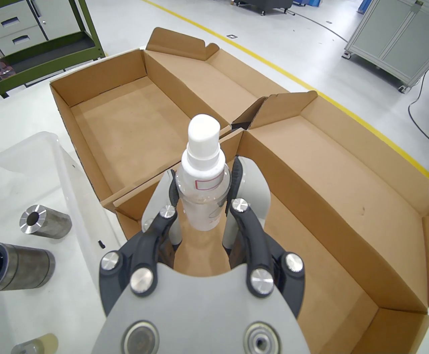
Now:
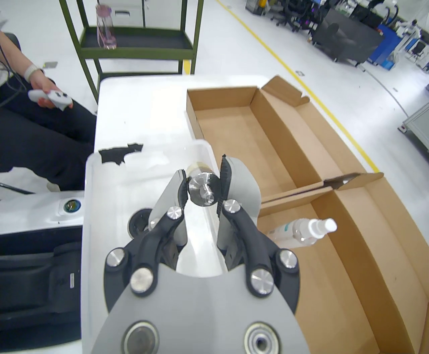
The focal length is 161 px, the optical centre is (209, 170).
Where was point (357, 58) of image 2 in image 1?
[283, 6]
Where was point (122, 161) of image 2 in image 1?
out of view
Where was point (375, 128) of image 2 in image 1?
[321, 64]
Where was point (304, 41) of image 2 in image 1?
[227, 5]
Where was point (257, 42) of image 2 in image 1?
[180, 20]
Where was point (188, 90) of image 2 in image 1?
[51, 83]
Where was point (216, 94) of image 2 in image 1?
[91, 74]
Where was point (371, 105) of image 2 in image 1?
[310, 44]
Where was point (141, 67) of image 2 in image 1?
hidden
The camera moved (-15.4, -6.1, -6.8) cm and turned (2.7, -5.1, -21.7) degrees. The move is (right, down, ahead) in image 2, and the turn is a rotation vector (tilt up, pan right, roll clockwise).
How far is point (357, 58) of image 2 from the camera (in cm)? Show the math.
Match in image 1: (283, 6)
Lens distortion: too large to triangulate
Depth ≈ 247.5 cm
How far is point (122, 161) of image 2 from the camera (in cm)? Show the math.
Match in image 1: out of view, so can't triangulate
Depth ≈ 27.2 cm
